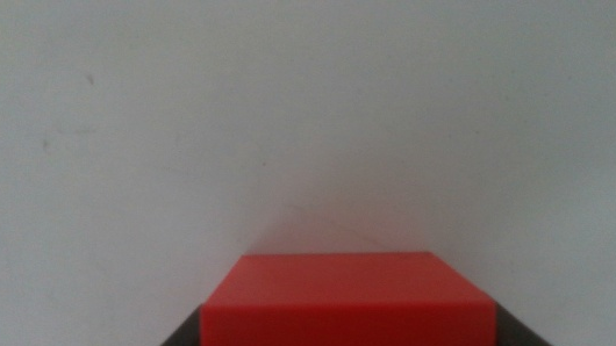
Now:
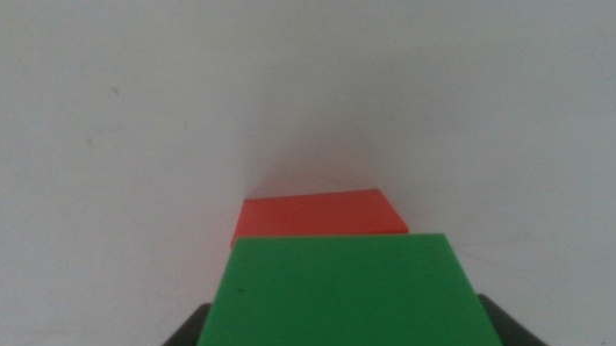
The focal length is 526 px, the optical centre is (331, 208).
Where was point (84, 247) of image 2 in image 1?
[16, 286]
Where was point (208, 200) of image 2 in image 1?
[194, 243]
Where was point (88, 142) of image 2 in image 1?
[44, 143]
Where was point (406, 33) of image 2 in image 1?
[496, 50]
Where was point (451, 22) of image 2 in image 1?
[560, 44]
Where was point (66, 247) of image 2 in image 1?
out of view
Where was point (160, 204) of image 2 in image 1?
[128, 241]
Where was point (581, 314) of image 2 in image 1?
out of view
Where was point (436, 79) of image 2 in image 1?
[530, 118]
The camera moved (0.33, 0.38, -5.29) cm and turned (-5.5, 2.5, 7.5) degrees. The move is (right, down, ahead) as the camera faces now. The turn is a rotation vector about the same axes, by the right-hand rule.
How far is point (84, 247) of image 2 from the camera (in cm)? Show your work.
Same point in image 1: (16, 286)
Lens distortion: small
Without the rotation = (16, 286) rotated by (5.5, -2.5, -7.5) degrees = (-2, 279)
Parallax in x = -2 − 84 = -86 px
Pixels from centre = -2 − 331 = -333 px
Depth = (focal length × move right − pixels from centre × move ahead) ÷ parallax = (526 × 0.33 − (-333) × (-5.29)) ÷ (-86) = (173.58 − 1761.57) ÷ (-86) = -1587.99 ÷ (-86) = 18.5 cm
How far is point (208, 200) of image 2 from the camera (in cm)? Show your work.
Same point in image 1: (194, 243)
Lens distortion: small
Without the rotation = (194, 243) rotated by (5.5, -2.5, -7.5) degrees = (172, 212)
Parallax in x = 172 − 208 = -36 px
Pixels from centre = 172 − 331 = -159 px
Depth = (focal length × move right − pixels from centre × move ahead) ÷ parallax = (526 × 0.33 − (-159) × (-5.29)) ÷ (-36) = (173.58 − 841.11) ÷ (-36) = -667.53 ÷ (-36) = 18.5 cm
